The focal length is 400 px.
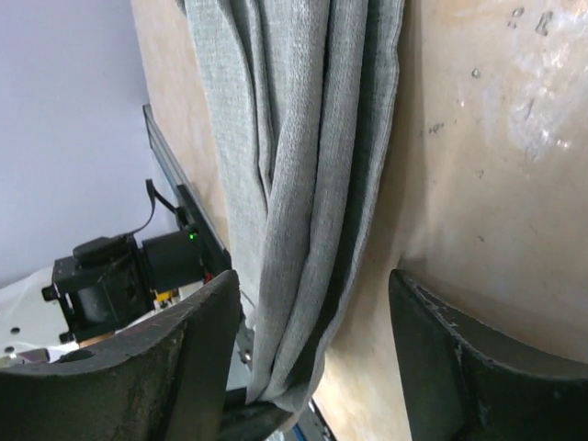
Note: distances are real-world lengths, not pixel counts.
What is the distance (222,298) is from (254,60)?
11.0cm

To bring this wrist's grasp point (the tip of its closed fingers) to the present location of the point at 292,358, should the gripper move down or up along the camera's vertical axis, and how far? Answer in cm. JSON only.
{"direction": "down", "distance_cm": 3.5}

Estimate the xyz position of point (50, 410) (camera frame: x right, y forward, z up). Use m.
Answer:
(-0.030, 0.050, -0.023)

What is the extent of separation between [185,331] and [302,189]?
0.06 metres

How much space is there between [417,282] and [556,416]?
0.301 feet

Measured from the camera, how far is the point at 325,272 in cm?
14.5

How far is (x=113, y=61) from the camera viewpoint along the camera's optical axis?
59.0cm

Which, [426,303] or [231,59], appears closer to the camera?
[426,303]

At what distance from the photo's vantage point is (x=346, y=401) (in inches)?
8.93

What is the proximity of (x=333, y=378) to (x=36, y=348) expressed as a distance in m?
0.30

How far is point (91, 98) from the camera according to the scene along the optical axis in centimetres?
60.8

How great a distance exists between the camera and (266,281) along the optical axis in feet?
0.49

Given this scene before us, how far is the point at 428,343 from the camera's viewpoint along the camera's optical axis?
0.09 metres

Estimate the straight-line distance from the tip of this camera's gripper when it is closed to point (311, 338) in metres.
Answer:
0.03

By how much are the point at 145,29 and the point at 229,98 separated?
33.7 centimetres

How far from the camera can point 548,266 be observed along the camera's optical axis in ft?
0.29

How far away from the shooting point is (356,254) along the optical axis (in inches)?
5.65

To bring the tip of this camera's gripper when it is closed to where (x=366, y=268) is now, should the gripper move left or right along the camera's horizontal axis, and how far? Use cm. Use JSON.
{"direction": "right", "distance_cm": 2.3}

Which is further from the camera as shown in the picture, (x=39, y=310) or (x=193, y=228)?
(x=193, y=228)

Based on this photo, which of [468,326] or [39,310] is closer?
[468,326]

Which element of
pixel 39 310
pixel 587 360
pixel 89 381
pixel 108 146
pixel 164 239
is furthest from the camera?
pixel 108 146

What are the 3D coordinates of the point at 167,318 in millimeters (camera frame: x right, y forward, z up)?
(-31, 99, -24)

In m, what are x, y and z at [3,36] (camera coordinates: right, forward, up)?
(-0.361, 0.522, 0.229)

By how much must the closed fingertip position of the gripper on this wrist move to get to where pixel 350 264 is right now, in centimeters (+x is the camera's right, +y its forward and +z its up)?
(1.3, -0.1, 0.5)

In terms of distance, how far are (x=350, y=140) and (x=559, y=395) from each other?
3.83 inches

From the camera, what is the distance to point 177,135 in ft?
1.54

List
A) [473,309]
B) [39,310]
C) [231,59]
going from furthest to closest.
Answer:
1. [39,310]
2. [231,59]
3. [473,309]
